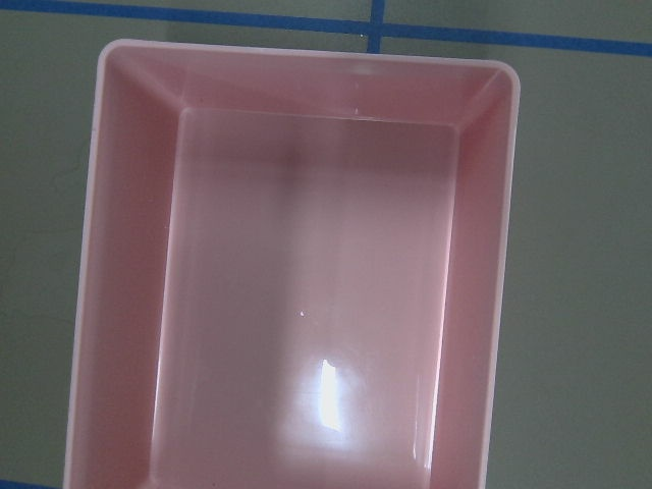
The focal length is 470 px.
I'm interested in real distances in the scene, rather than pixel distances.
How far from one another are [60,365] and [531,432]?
14.84 inches

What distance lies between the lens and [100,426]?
305 millimetres

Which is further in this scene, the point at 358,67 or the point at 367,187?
the point at 367,187

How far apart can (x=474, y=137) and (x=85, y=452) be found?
1.070 ft

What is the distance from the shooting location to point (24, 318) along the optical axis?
1.269 ft

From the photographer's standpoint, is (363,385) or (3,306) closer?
(363,385)

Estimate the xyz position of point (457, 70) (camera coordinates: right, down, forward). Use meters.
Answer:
(0.075, -0.098, 0.269)

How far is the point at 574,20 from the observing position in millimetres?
357

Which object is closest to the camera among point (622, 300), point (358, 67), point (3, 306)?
point (358, 67)

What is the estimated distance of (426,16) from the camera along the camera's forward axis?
0.36 metres

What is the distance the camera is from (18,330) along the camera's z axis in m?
0.39

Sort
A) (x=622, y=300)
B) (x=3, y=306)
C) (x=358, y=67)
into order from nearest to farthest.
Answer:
(x=358, y=67) → (x=622, y=300) → (x=3, y=306)

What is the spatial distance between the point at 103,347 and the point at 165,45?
0.19 meters

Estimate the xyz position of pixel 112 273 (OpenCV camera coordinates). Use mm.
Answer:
(-139, 20, 304)

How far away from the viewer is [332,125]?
36.6 centimetres

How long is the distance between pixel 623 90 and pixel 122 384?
16.73 inches

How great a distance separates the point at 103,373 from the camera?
0.30 m

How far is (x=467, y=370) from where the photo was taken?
0.30 m

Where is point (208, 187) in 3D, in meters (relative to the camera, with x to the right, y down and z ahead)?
(-0.094, -0.043, 0.372)

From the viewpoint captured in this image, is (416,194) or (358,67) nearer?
(358,67)

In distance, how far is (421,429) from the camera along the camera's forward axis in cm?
36.1

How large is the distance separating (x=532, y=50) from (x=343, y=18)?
146 millimetres

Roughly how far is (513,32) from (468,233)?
0.542 feet
